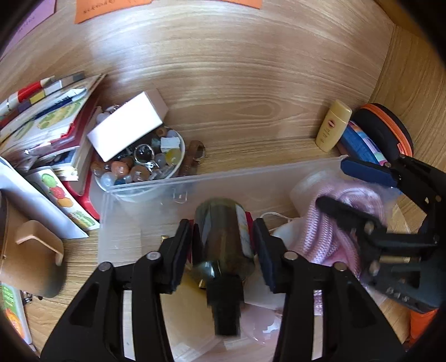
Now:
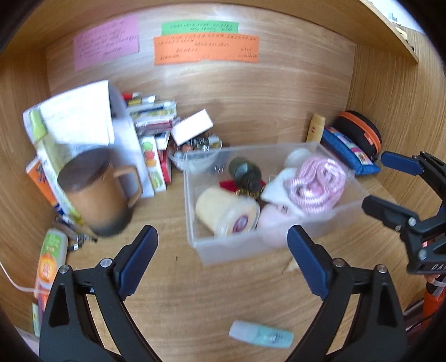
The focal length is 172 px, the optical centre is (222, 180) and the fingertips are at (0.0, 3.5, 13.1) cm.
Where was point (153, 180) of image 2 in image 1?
[79, 220]
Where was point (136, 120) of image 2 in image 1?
[21, 141]
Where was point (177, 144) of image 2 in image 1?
[104, 161]
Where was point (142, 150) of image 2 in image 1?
[45, 187]
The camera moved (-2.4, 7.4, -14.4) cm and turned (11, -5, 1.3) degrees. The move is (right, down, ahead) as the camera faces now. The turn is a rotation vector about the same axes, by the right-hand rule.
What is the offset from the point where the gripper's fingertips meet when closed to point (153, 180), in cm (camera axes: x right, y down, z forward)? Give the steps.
Same point in image 1: (79, 220)
Lens distortion: too large to triangulate
Depth ~ 28.3 cm
Right of the camera ~ -12.1 cm
Down from the camera ~ 0.0 cm
From the fingertips = (right, down, depth) - fingertips = (-12.1, 0.0, 28.3) - (0.0, 3.5, 13.1) = (-12.1, -3.5, 15.2) cm
Between the fingers? no
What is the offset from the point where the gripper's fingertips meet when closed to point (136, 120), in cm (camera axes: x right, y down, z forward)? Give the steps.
Same point in image 1: (21, 141)
Lens distortion: too large to triangulate
Depth ~ 21.8 cm
Right of the camera ~ -12.6 cm
Down from the camera ~ -8.8 cm
From the fingertips = (right, down, depth) - fingertips = (-12.6, -8.8, 21.8) - (0.0, 3.5, 13.1) = (-12.6, -12.3, 8.7) cm
Between the fingers? no
